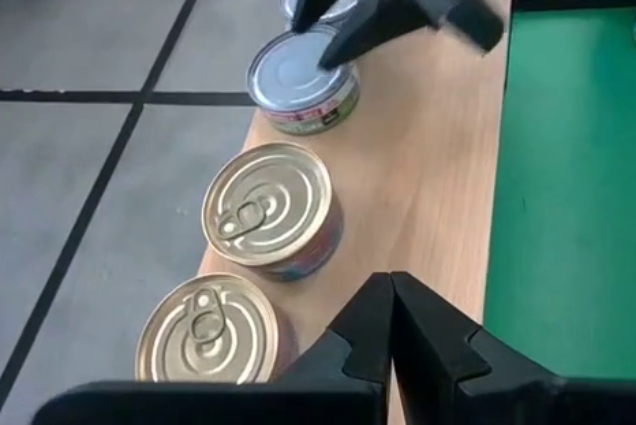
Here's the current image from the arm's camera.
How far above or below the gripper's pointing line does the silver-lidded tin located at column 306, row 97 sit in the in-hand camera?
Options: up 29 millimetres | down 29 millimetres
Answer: up 29 millimetres
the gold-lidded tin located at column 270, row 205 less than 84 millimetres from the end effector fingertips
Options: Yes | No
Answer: No
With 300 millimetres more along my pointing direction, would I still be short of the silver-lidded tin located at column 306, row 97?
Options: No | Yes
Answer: No
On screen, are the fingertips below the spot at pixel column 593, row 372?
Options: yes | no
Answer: no
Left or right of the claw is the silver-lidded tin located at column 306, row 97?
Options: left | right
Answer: left
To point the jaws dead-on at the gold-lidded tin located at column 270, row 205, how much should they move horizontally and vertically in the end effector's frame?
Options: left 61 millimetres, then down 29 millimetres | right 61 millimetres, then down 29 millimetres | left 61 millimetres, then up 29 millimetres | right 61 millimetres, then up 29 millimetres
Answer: left 61 millimetres, then down 29 millimetres
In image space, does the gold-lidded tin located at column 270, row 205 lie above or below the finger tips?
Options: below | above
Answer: above
